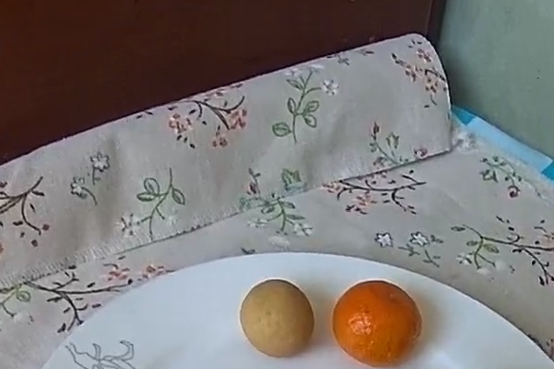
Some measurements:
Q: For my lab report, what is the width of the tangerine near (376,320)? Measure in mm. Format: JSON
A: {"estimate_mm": 33}
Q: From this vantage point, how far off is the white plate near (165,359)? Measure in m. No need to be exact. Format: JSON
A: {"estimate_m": 0.26}
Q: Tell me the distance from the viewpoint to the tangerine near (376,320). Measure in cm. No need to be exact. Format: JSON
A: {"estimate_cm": 25}
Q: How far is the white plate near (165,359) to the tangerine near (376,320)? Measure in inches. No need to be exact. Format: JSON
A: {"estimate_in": 3}
